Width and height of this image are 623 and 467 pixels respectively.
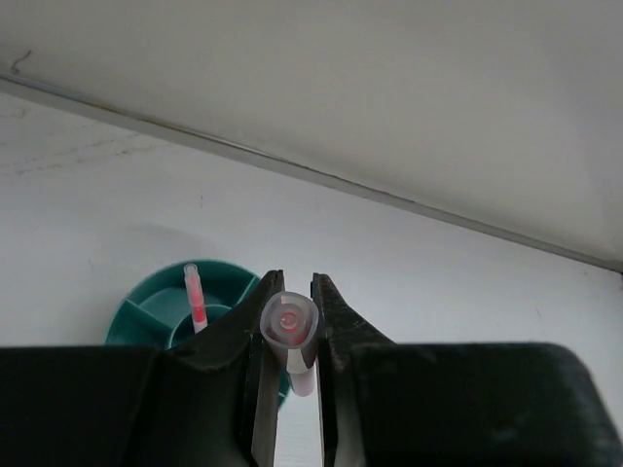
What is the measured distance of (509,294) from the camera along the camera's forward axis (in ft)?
1.951

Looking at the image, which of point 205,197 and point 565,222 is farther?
point 565,222

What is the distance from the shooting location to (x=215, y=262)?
32.1 cm

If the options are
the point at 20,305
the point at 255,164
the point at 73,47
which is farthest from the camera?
the point at 255,164

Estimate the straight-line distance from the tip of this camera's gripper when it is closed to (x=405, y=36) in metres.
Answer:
0.289

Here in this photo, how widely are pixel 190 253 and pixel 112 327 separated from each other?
144mm

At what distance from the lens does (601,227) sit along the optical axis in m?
0.634

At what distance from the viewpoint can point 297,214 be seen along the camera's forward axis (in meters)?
0.485

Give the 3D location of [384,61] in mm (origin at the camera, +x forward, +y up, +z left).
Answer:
(367, 172, -67)

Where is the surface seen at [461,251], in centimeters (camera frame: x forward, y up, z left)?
(58.4, -1.9, -22.7)

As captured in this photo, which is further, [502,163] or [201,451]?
[502,163]

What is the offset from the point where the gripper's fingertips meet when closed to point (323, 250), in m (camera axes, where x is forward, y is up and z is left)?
(0.332, 0.002, -0.018)

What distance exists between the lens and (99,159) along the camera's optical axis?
406 millimetres

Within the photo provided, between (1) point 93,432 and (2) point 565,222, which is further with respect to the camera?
(2) point 565,222

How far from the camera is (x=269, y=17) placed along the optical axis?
1.096 feet

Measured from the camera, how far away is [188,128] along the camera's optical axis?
46.9 centimetres

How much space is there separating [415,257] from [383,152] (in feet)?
0.510

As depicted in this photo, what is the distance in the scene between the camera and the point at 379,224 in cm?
53.6

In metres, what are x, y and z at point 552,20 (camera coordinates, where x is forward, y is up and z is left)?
(0.316, 0.183, -0.200)

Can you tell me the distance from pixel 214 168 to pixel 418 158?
0.261 metres

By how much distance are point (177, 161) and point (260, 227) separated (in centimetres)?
12.3

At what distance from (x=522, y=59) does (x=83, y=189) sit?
449 millimetres

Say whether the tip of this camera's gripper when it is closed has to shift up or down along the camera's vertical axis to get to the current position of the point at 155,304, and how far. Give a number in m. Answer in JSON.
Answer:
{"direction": "down", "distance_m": 0.036}

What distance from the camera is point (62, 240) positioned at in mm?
363

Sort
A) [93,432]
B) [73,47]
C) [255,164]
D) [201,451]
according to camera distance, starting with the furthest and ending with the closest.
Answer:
[255,164], [73,47], [201,451], [93,432]

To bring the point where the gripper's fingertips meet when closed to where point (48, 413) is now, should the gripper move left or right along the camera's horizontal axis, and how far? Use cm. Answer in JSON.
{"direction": "left", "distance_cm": 1.6}

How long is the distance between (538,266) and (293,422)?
503 mm
